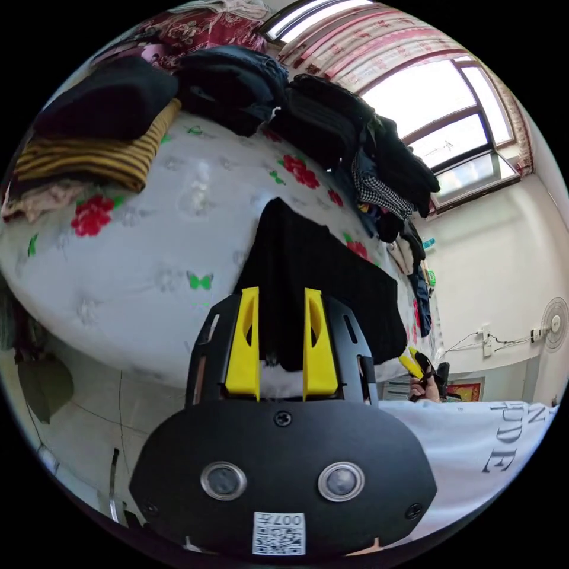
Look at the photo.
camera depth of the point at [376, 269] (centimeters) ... 55.4
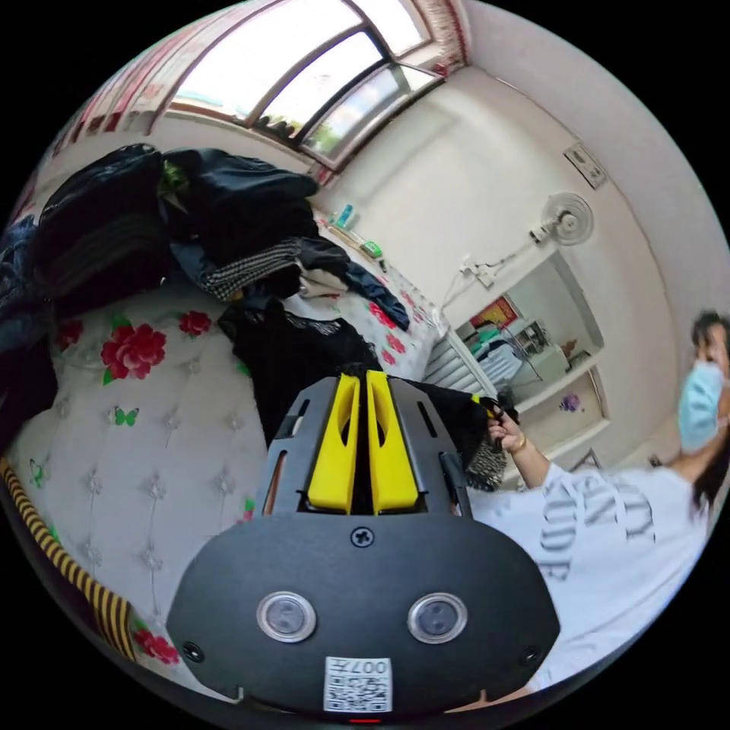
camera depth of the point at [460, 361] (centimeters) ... 230.5
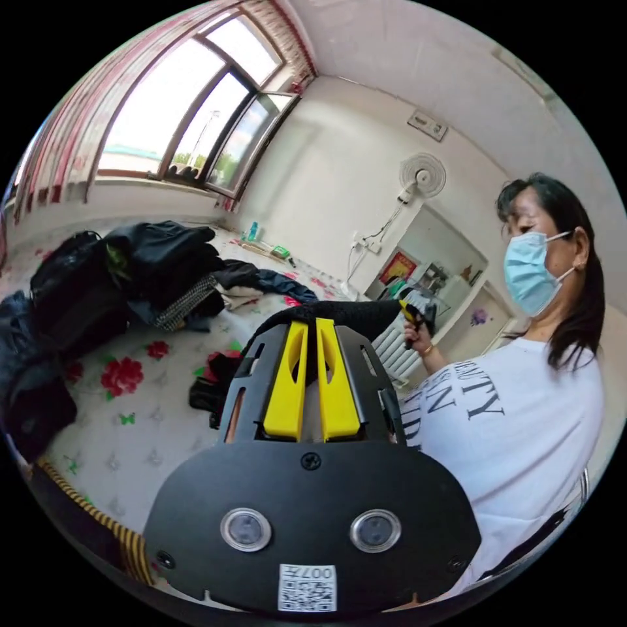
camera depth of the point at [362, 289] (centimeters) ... 246.1
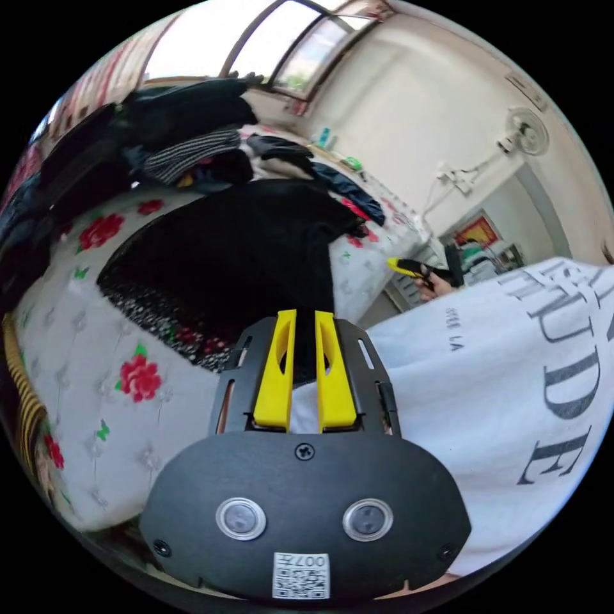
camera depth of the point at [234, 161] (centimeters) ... 50.8
